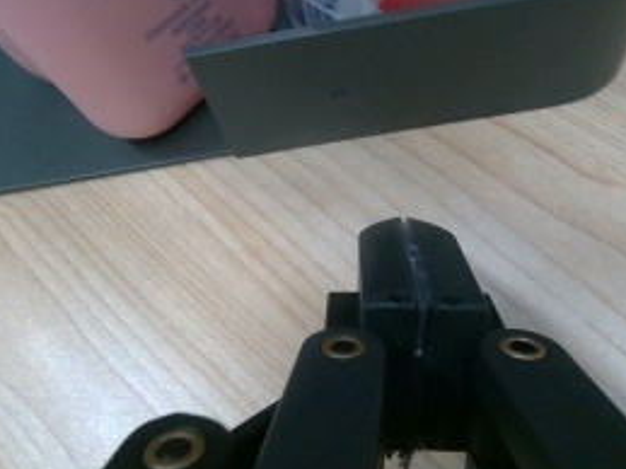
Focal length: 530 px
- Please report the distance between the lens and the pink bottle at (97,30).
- I'd say 11.6 centimetres.
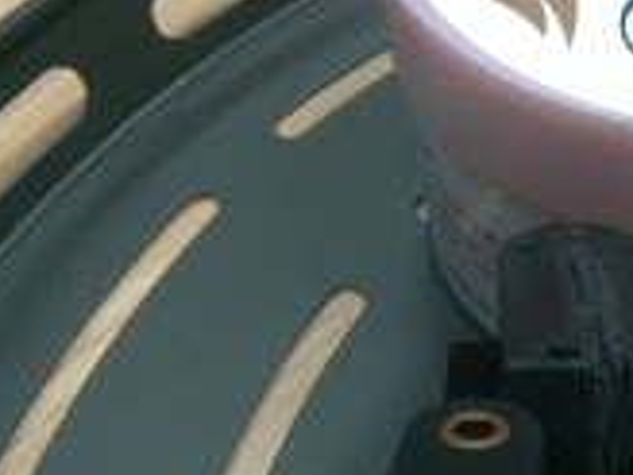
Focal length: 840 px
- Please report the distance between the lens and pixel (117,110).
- I'd say 19.7 centimetres.
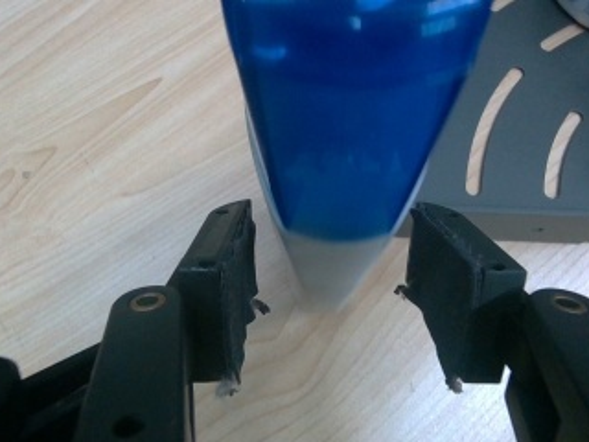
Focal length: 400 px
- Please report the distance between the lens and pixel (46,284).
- I'd say 20.2 centimetres.
